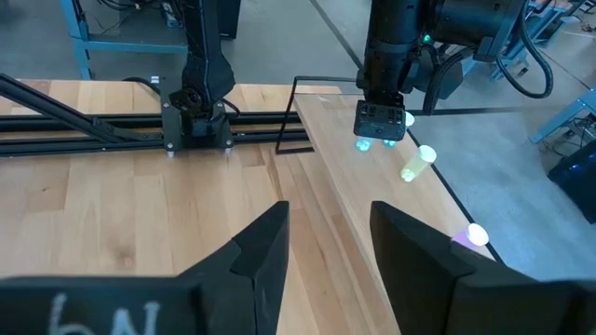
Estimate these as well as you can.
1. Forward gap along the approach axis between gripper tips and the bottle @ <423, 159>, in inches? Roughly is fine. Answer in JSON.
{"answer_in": 12}
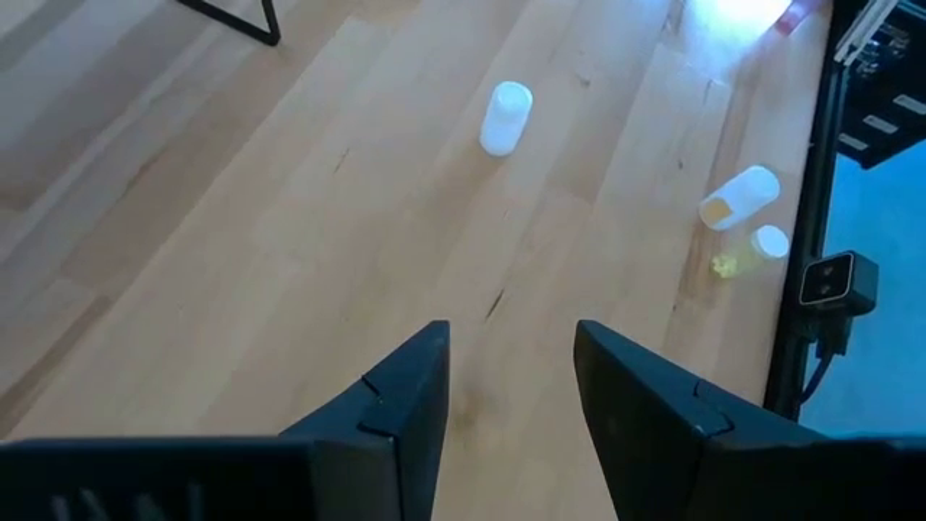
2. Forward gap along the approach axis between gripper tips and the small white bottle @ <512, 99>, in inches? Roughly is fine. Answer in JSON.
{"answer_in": 11}
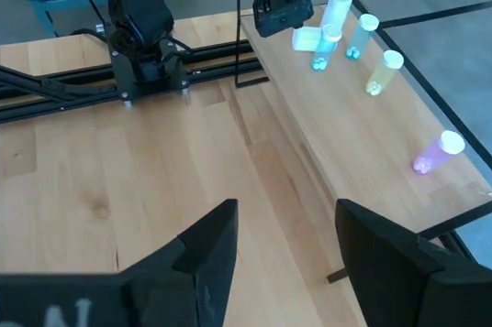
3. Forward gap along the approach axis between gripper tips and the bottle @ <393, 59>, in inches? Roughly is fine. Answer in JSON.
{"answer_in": 11}
